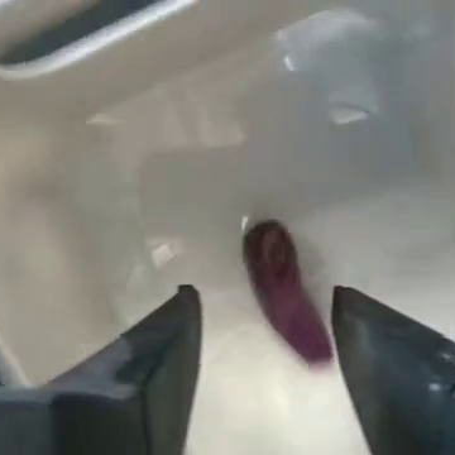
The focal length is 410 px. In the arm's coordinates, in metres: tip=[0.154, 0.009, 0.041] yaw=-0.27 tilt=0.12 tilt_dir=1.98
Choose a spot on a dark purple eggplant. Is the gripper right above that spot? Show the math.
Dark purple eggplant: pixel (281, 301)
Going straight down, the gripper lands at: (267, 248)
Gap right in the image: about 0.005 m
Gap up in the image: about -0.022 m
Image right, in the arm's axes = (cos(yaw), sin(yaw)) = (cos(-0.27), sin(-0.27)) = (0.964, -0.267)
Image up, in the arm's axes = (-sin(yaw), cos(yaw)) = (0.267, 0.964)
Move = gap right * image right + gap up * image up = 0.005 * (0.964, -0.267) + (-0.022) * (0.267, 0.964) = (-0.001, -0.023) m
Target = tip + move = (0.154, 0.009) + (-0.001, -0.023) = (0.153, -0.014) m
Distance to move = sqrt((-0.001)^2 + (-0.023)^2) = 0.023 m
Lined up (within 0.02 m)? 0.023 >= 0.02, so no
